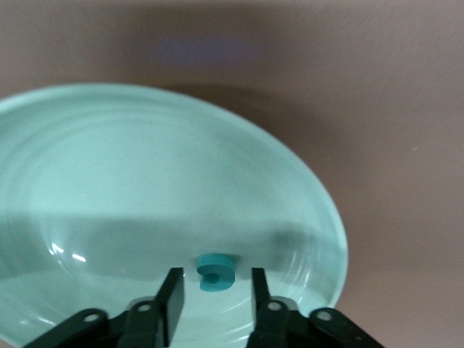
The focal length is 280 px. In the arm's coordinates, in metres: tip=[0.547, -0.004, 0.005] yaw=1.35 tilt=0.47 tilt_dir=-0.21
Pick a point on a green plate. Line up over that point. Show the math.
Green plate: at (109, 180)
Going straight down, the gripper lands at: (216, 283)
Gap right in the picture ≈ -0.048 m
Gap up in the picture ≈ 0.068 m
Picture right, in the arm's axes = (cos(yaw), sin(yaw)) = (cos(1.35), sin(1.35)) = (0.219, 0.976)
Picture up, in the arm's axes = (-sin(yaw), cos(yaw)) = (-0.976, 0.219)
Move = gap right · picture right + gap up · picture up = -0.048 · (0.219, 0.976) + 0.068 · (-0.976, 0.219) = (-0.077, -0.032) m
Goal = tip + move = (0.547, -0.004) + (-0.077, -0.032) = (0.470, -0.036) m
Length of the move = √((-0.077)² + (-0.032)²) = 0.083 m
Lined up to begin with (within 0.02 m)? 0.083 ≥ 0.02, so no
